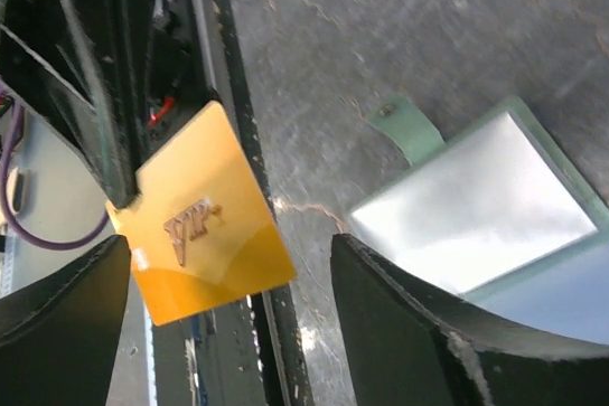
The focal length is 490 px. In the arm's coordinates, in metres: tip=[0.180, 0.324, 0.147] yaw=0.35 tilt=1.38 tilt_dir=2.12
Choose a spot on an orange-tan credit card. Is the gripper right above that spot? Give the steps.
Orange-tan credit card: pixel (198, 225)
Where the gripper would land: (230, 242)
Error right in the image ≈ -0.006 m
Error up in the image ≈ 0.005 m
Image right, in the arm's axes = (cos(yaw), sin(yaw)) = (cos(0.35), sin(0.35)) = (0.939, 0.343)
Image up, in the arm's axes = (-sin(yaw), cos(yaw)) = (-0.343, 0.939)
Move = error right × image right + error up × image up = -0.006 × (0.939, 0.343) + 0.005 × (-0.343, 0.939) = (-0.007, 0.003) m
New position = tip + move = (0.180, 0.324) + (-0.007, 0.003) = (0.173, 0.327) m
Distance to move = √((-0.007)² + 0.003²) = 0.008 m
Lined up (within 0.02 m)? 0.008 < 0.02, so yes
